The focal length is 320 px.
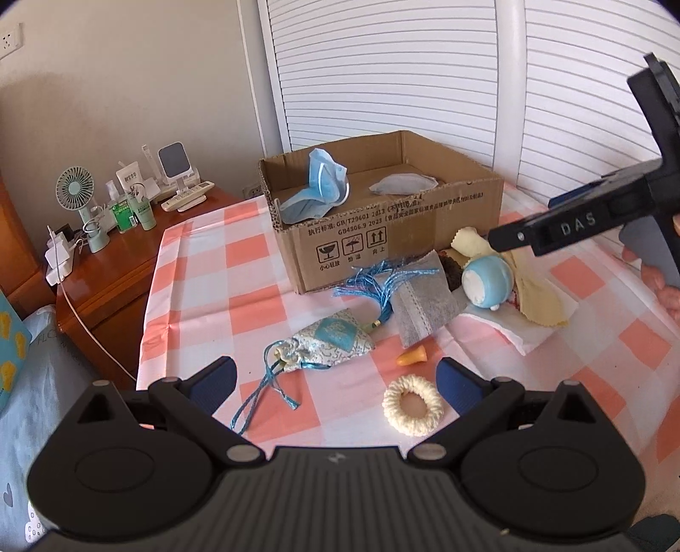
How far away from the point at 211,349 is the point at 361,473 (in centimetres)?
25.0

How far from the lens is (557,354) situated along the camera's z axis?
8.46 inches

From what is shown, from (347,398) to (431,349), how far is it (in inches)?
3.06

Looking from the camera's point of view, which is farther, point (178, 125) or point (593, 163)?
point (178, 125)

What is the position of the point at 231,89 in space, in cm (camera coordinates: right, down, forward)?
(-32.7, -60.4, 81.8)

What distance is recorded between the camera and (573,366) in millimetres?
203

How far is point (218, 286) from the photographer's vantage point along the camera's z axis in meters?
0.34

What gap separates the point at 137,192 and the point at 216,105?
441 mm

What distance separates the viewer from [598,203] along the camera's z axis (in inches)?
4.46

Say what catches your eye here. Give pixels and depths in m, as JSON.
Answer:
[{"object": "pouch", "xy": [327, 345], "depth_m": 0.236}, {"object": "blue mask", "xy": [317, 191], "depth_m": 0.397}, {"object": "cardboard box", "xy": [395, 238], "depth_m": 0.300}]

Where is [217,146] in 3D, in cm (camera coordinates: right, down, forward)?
(-37.8, -43.4, 88.8)

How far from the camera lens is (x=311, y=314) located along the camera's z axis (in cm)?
29.1

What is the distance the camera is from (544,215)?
140mm

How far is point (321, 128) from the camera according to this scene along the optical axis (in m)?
0.84

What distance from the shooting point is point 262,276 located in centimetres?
34.4

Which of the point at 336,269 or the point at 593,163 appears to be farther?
the point at 593,163

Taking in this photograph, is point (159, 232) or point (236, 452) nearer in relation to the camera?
point (236, 452)

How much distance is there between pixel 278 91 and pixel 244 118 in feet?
0.47
